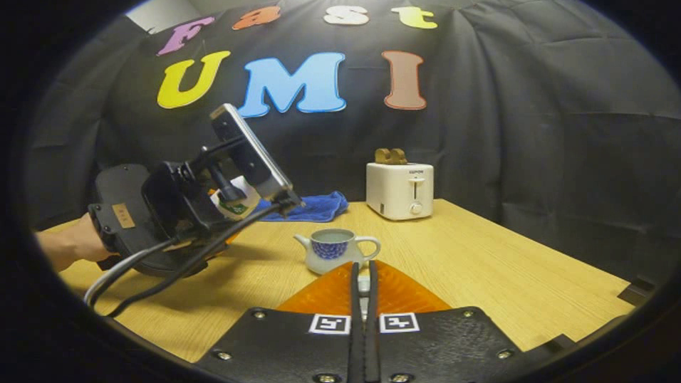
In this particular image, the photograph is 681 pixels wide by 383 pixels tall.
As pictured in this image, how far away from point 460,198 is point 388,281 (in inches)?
29.55

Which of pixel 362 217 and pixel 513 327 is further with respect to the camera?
pixel 362 217

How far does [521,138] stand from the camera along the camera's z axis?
0.543 m

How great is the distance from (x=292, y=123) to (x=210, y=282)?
0.585 meters

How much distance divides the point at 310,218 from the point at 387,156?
0.267 metres

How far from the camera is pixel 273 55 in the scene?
2.177 ft

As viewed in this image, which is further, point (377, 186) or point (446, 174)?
point (446, 174)

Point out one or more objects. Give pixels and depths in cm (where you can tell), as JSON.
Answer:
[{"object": "bottle", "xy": [238, 205]}, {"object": "teapot", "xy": [333, 250], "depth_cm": 27.5}, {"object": "table", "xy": [497, 267], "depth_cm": 25.9}, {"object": "blue cloth", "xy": [315, 206], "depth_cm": 59.8}]

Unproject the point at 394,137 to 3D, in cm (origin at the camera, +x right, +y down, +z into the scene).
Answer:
(17.8, -20.1, 73.5)

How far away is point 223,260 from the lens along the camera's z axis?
0.319 meters

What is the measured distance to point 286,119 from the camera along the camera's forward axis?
0.690 metres

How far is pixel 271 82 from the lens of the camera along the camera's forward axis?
0.667m

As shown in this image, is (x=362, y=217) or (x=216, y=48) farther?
(x=216, y=48)

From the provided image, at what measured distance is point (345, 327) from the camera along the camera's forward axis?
2.63 inches

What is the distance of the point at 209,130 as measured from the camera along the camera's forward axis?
68.8 centimetres

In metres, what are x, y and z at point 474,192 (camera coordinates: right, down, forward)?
(0.455, 0.000, 0.708)

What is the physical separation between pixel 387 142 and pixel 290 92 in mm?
366

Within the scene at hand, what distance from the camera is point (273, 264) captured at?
31.7 centimetres
